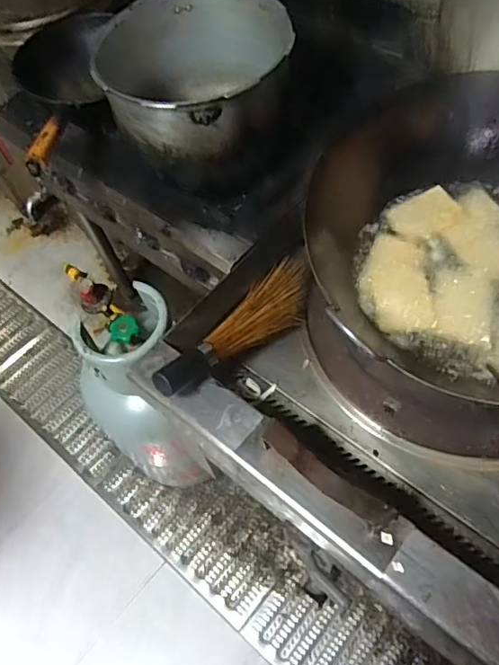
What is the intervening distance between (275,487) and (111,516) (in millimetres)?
946

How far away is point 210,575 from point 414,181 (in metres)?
1.09

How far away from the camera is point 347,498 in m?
0.64

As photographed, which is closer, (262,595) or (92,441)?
(262,595)

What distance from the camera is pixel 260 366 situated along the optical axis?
2.772 ft

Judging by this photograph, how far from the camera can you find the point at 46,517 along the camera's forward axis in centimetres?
147.6

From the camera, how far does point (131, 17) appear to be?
975 millimetres

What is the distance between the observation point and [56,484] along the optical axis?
1533mm

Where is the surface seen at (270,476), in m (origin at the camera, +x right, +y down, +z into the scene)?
(0.028, 0.192, 0.687)

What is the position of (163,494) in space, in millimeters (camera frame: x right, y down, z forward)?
(-249, 469, 1491)

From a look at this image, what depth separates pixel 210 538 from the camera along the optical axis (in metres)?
1.41

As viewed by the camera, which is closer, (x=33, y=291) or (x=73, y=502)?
(x=73, y=502)

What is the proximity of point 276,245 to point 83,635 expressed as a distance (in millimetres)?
1110

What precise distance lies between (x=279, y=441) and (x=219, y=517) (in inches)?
33.66

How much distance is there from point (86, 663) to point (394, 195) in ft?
4.24

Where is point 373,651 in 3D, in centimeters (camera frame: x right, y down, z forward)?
(29.9, 77.2, 122.3)

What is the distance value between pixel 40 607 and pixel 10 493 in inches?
13.50

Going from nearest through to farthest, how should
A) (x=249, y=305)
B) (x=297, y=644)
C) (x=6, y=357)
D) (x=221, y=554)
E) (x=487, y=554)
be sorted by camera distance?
(x=487, y=554) → (x=249, y=305) → (x=297, y=644) → (x=221, y=554) → (x=6, y=357)

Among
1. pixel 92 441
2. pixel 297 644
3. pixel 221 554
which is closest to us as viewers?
pixel 297 644

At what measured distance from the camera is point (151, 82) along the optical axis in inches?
41.54

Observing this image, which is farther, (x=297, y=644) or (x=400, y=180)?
(x=297, y=644)

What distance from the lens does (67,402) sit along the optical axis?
67.03 inches

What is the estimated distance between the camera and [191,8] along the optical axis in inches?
40.05
